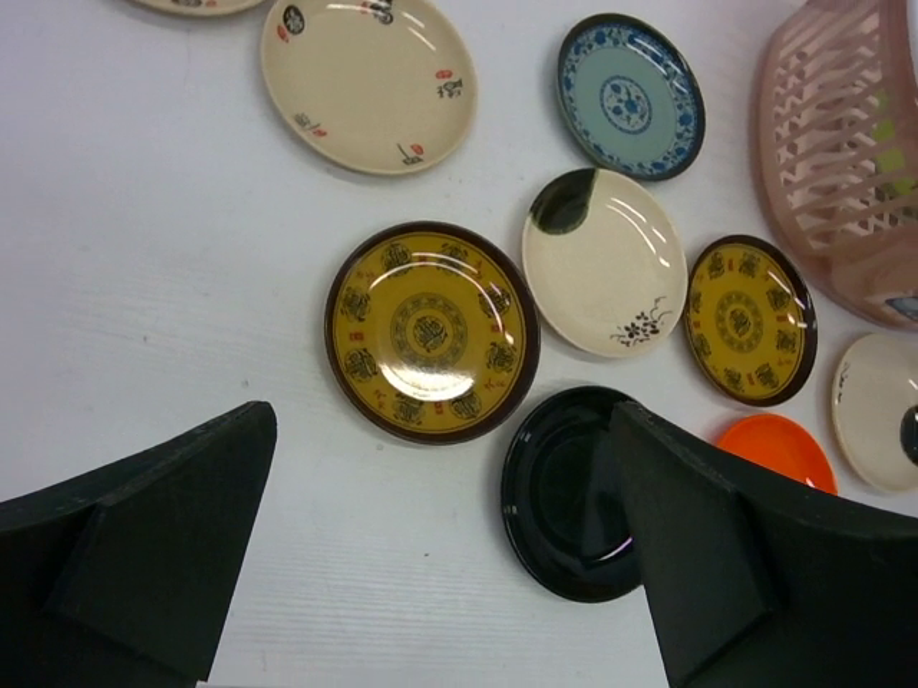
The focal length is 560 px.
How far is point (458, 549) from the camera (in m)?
0.371
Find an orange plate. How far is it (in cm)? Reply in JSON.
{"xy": [769, 440], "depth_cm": 46.8}
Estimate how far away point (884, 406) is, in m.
0.534
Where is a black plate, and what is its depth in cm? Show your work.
Position in the image: (565, 523)
Opposite edges: (562, 391), (574, 600)
Size in the image = √((574 − 562)² + (600 − 391)²) = 209 px
True size ≈ 14.2 cm
Distance from the camera = focal length × true size ÷ size in the image = 560 × 14.2 ÷ 209 = 38.0 cm
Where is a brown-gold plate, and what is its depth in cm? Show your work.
Position in the image: (432, 321)
Opposite edges: (381, 232), (482, 433)
Size in the image = √((482 − 381)² + (433 − 232)²) = 225 px
True size ≈ 14.8 cm
Distance from the camera = focal length × true size ÷ size in the image = 560 × 14.8 ÷ 225 = 36.8 cm
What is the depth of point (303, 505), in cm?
34.0
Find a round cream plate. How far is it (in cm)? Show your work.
Position in the image: (370, 79)
Opposite edges: (267, 87), (476, 87)
Size in the image = 476 − 267 = 209 px
True size ≈ 14.9 cm
Distance from the camera = focal length × true size ÷ size in the image = 560 × 14.9 ÷ 209 = 39.9 cm
